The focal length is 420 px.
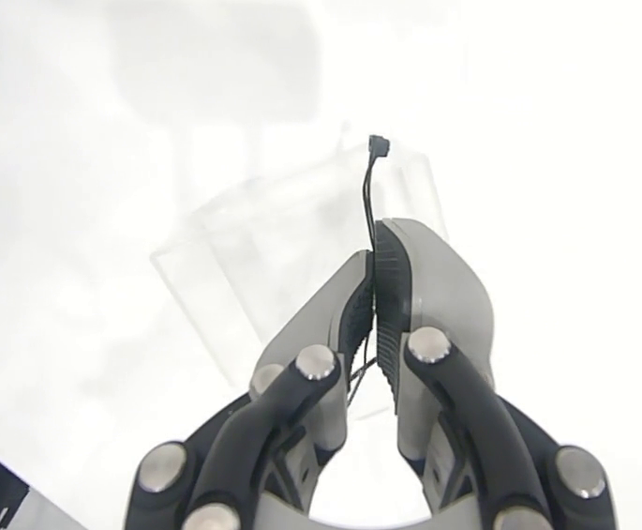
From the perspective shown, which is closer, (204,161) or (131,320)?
(204,161)

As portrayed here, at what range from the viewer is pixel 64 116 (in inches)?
6.30

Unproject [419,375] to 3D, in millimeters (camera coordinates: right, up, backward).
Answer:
(20, -21, -80)

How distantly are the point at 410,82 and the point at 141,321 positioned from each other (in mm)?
152

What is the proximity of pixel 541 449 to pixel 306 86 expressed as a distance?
137 millimetres

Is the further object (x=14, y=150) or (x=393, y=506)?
(x=393, y=506)

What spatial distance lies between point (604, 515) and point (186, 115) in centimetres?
16.4

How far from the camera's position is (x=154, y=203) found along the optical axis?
0.173m

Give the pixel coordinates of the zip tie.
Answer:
(367,185)

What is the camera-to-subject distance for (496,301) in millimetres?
194

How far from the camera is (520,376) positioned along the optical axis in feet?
0.700

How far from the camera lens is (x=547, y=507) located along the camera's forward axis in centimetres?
6.4

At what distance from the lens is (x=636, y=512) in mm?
263

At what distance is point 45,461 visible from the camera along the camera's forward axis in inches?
8.88

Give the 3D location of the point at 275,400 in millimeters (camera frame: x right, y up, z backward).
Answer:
(-8, -25, -80)

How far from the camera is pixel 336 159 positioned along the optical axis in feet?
0.544

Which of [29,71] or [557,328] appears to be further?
[557,328]

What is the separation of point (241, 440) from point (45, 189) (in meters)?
0.144
